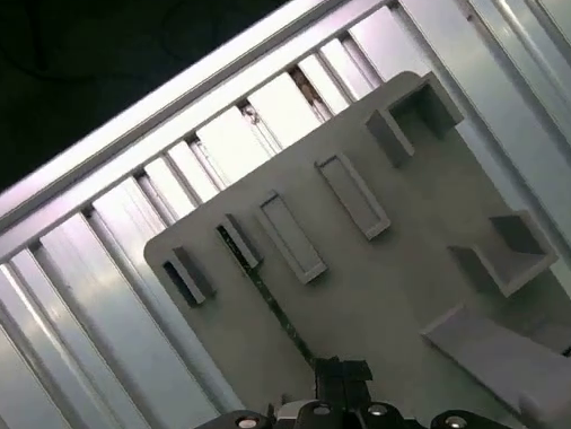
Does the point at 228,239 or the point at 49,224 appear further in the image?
the point at 49,224

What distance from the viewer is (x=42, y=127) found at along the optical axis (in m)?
1.10

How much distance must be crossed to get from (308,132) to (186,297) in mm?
125

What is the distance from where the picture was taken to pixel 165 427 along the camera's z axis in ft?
0.94

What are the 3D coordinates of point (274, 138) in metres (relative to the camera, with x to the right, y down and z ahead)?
(-0.007, -0.049, 0.289)

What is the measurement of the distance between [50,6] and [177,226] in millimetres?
1096

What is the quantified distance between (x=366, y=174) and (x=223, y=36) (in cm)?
93.1

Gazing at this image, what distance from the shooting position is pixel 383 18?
0.29 meters

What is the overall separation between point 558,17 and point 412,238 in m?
0.18

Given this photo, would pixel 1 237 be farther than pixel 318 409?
Yes

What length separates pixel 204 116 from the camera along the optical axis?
11.38 inches

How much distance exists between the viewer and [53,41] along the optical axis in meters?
1.10

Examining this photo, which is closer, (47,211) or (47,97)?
(47,211)

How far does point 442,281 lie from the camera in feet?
0.90

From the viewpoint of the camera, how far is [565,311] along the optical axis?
27.4 centimetres

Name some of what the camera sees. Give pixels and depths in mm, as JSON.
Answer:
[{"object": "fixture plate", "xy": [404, 257], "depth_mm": 276}]

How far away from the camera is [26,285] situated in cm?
29.1

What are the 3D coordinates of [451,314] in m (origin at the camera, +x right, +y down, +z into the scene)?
(0.103, 0.062, 0.272)
